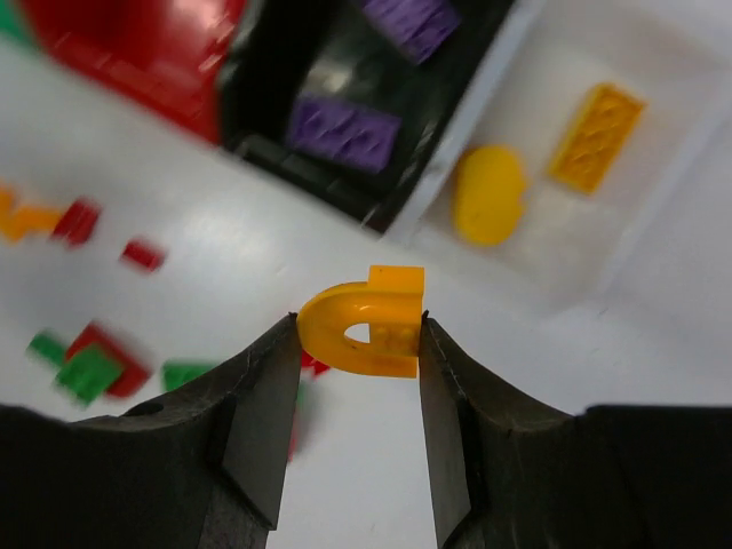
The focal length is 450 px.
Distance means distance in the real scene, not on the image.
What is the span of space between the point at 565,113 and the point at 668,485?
1.031ft

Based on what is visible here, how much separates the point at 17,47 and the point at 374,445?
0.391m

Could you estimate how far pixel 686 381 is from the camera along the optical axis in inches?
13.46

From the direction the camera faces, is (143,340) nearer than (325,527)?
Yes

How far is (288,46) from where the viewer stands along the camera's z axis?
0.871ft

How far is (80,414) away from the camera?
0.374 metres

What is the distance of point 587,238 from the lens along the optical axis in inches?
11.14

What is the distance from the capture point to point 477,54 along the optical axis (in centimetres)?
22.5

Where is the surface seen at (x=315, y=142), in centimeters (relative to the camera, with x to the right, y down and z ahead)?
(-3.9, -8.4, 28.9)

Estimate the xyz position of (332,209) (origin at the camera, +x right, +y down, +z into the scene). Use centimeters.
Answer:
(-2.8, -4.1, 29.4)

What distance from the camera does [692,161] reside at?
306mm

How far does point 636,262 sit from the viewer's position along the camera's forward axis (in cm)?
32.3

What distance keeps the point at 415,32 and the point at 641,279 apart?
0.234 meters

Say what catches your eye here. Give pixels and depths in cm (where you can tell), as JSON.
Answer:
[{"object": "clear bin", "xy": [641, 229]}, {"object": "orange arch-shaped lego", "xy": [364, 324]}, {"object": "orange plate", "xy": [595, 136], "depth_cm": 28.7}, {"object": "black bin", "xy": [276, 69], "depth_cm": 26.6}]

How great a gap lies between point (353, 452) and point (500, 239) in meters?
0.212

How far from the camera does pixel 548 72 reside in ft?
0.966

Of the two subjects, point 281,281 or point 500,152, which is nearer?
point 500,152

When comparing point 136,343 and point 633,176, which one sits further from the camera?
point 136,343
